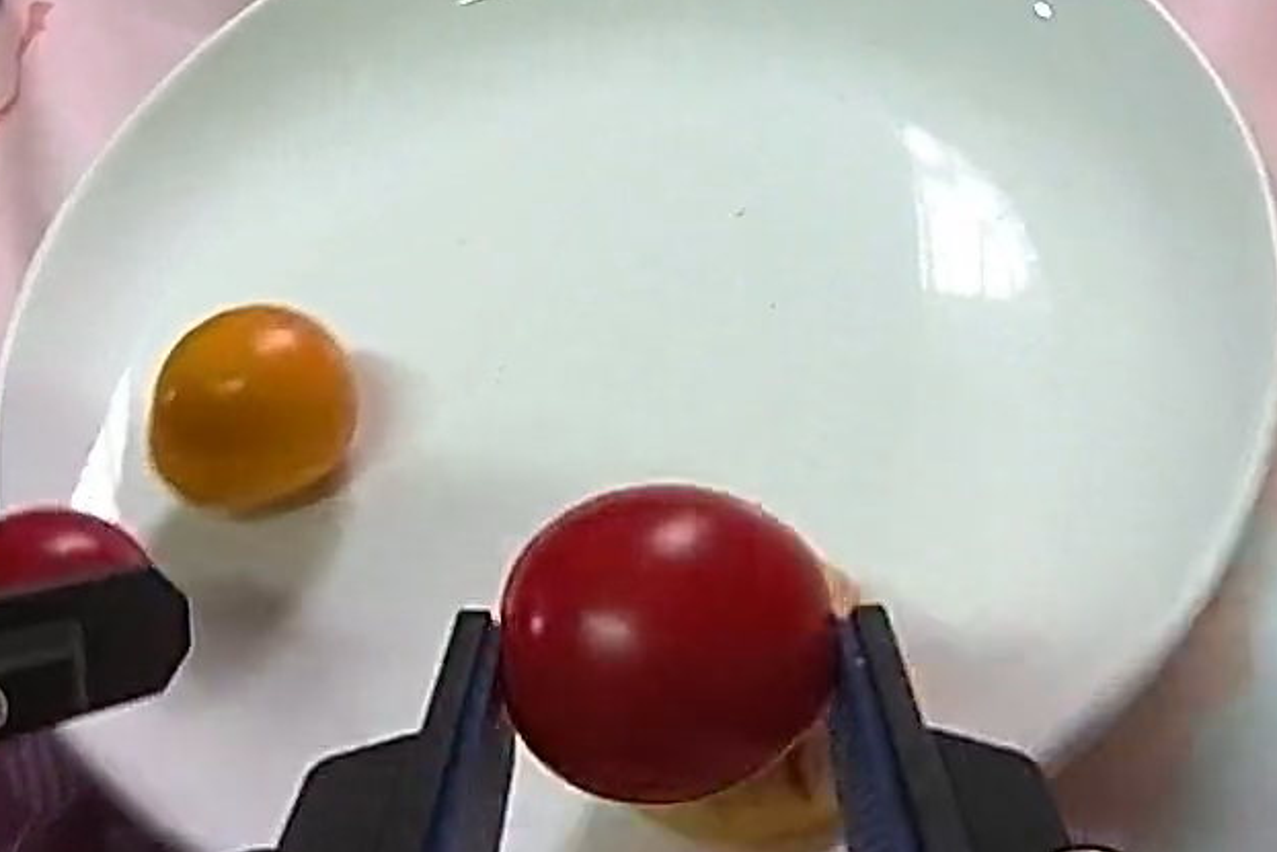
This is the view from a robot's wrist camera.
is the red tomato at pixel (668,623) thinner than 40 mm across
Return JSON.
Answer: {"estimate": true}
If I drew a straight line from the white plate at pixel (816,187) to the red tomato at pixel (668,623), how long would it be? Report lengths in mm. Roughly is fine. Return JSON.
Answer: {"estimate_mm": 174}
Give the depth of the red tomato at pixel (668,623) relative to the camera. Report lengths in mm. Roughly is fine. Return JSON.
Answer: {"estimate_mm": 102}
